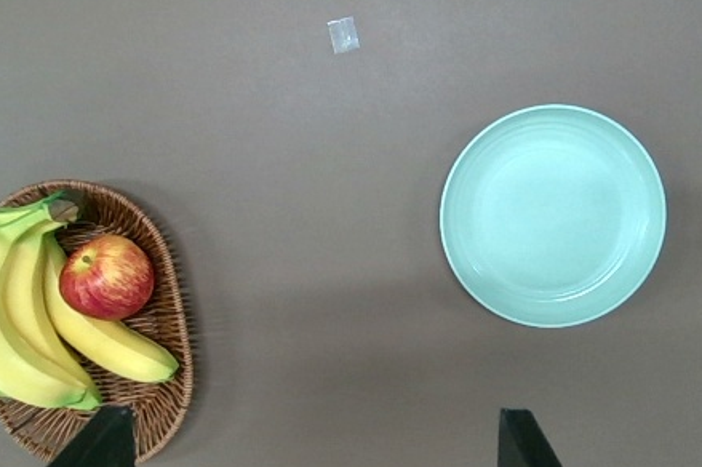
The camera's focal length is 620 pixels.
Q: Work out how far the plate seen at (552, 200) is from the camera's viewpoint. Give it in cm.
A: The plate seen at (552, 200) sits about 56.2 centimeters away.
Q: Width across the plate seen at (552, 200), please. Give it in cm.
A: Around 19.6 centimeters across.
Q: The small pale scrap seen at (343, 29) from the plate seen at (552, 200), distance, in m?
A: About 0.246 meters, straight-line.
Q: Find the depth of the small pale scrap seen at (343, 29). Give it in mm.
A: I'd say 568 millimeters.
